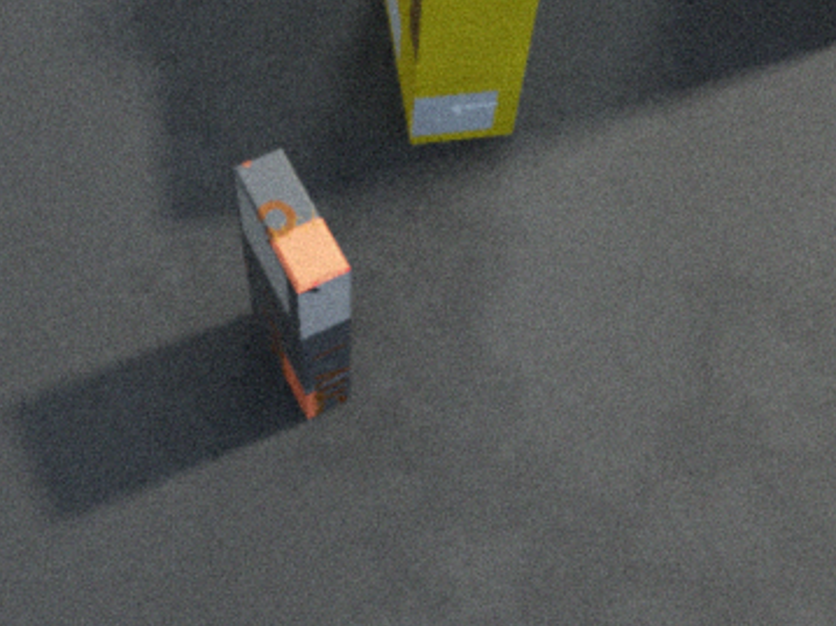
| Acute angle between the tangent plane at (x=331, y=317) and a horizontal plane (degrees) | 90 |
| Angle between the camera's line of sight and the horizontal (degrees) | 65 |
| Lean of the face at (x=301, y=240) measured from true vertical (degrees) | 90 |
